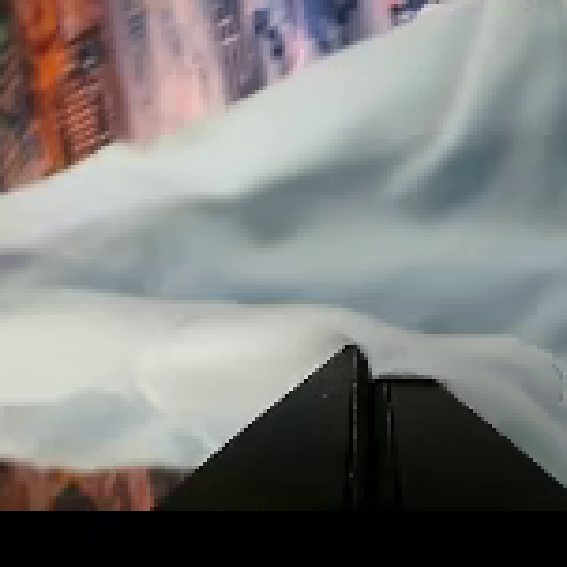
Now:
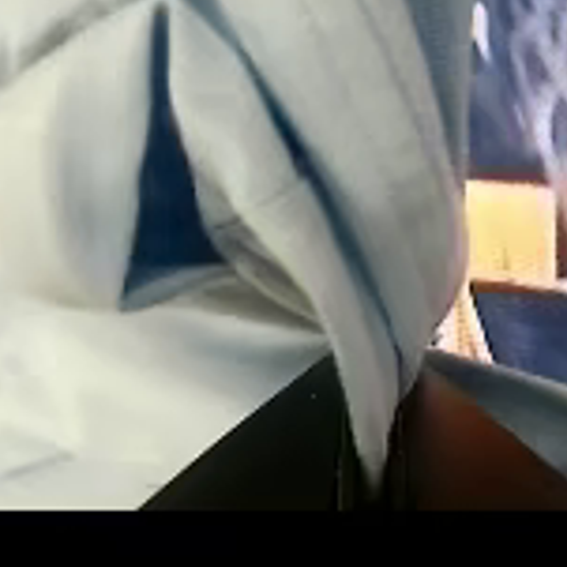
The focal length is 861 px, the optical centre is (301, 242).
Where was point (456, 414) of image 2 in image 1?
on the gripper
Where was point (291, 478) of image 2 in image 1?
on the gripper
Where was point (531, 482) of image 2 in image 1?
on the gripper
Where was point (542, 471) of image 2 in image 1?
on the gripper
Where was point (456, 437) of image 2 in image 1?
on the gripper
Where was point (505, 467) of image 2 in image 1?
on the gripper
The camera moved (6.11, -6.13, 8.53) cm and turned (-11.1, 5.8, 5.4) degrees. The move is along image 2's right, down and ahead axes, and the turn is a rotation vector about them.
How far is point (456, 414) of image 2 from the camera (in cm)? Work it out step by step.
Same point in image 1: it moves with the camera, so can't triangulate
Depth by eye ≈ 12.8 cm
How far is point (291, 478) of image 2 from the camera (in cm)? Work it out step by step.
Same point in image 1: it moves with the camera, so can't triangulate
Depth by eye ≈ 10.8 cm
